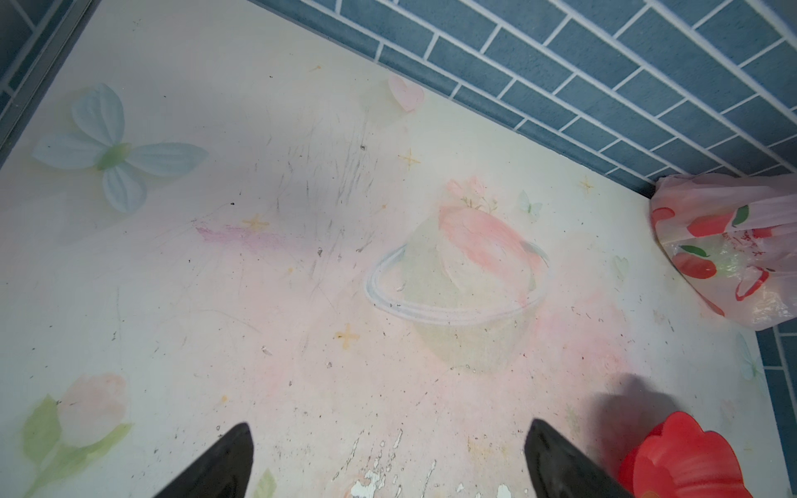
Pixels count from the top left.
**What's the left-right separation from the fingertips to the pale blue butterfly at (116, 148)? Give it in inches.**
left: 9.4 inches

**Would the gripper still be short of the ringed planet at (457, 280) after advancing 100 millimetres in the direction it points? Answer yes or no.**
yes

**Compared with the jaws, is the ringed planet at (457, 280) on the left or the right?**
right

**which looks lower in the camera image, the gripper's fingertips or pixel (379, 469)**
pixel (379, 469)

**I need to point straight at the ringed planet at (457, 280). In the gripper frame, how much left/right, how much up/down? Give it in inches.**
right: 3.5 inches and down: 2.9 inches

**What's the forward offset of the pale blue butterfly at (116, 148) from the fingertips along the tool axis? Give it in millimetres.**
211 millimetres

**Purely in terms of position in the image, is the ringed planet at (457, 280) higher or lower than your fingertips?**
higher

